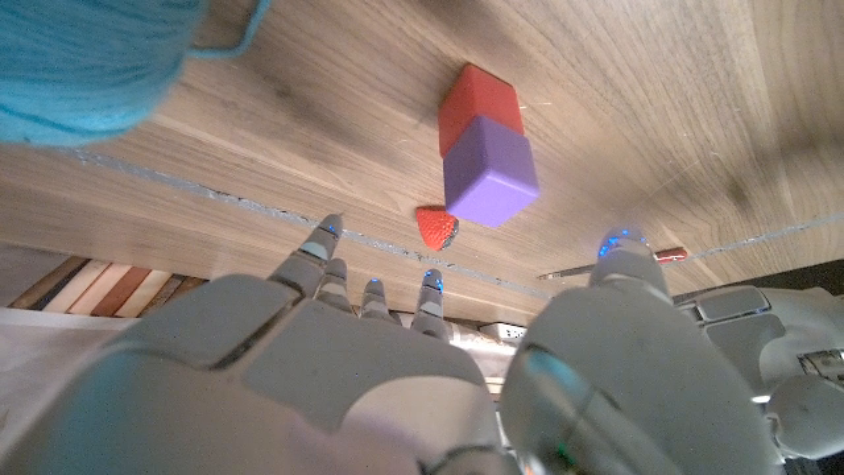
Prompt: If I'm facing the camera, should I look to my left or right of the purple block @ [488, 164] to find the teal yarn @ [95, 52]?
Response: right

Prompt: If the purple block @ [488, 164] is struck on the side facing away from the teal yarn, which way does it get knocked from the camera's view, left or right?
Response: left

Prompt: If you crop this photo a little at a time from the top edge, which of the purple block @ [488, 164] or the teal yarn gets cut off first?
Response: the teal yarn

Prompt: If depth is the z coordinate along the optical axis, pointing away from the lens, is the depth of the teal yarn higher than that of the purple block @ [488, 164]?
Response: no

